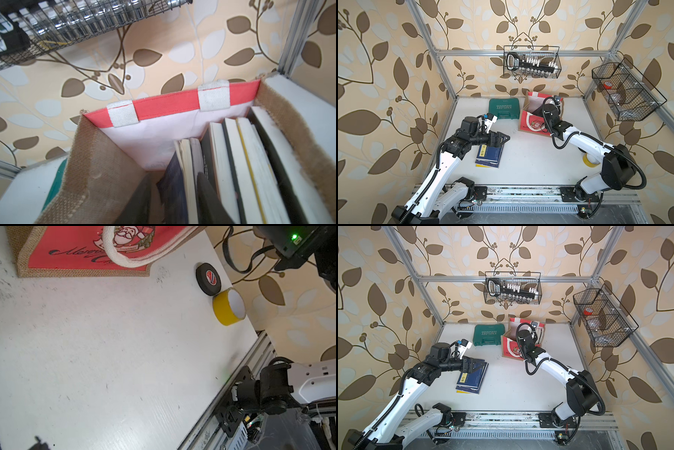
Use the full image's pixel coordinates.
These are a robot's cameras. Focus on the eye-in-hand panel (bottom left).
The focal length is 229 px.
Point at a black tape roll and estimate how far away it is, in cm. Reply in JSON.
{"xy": [208, 279], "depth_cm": 62.5}
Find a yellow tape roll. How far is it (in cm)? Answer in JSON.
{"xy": [228, 305], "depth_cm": 59.7}
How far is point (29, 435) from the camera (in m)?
0.28
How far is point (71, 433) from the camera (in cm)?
31.3
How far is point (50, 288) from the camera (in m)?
0.35
